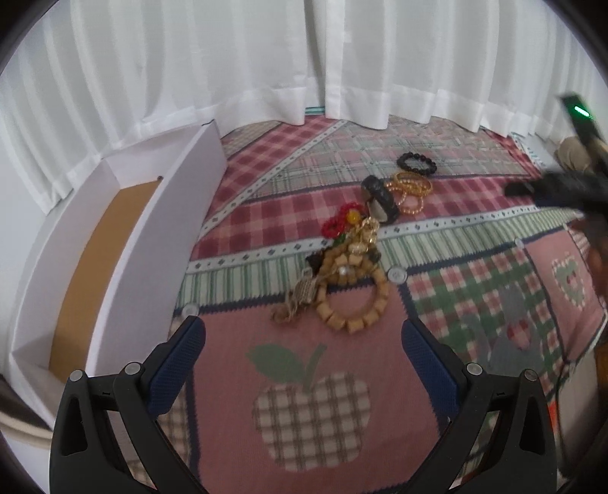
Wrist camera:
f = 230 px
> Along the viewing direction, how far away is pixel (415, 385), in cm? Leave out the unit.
18.4
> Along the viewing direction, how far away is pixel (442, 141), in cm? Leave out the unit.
42.6
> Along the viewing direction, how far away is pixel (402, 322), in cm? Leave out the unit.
22.5
